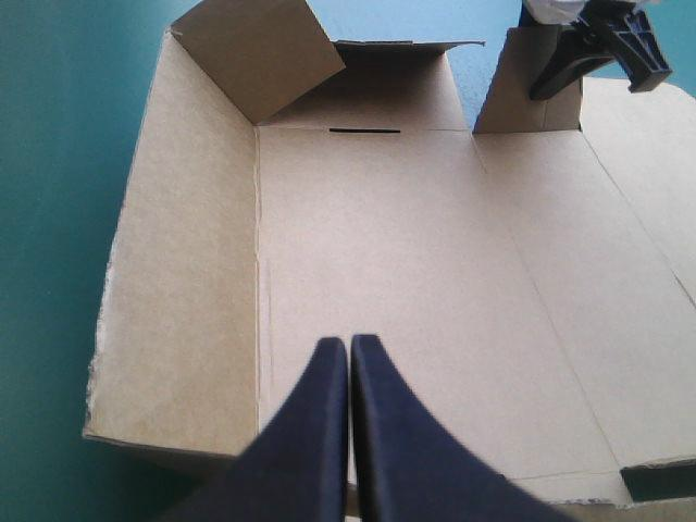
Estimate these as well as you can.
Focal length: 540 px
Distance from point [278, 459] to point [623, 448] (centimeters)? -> Roughly 27.1 centimeters.
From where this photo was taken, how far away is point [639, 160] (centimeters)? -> I'd estimate 44.9 centimeters.
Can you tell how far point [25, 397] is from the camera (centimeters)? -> The depth is 27.2 centimeters.
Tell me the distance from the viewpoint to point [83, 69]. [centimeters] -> 47.2 centimeters.
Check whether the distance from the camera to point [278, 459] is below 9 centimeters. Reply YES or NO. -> YES
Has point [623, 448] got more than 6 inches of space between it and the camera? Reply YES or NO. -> YES
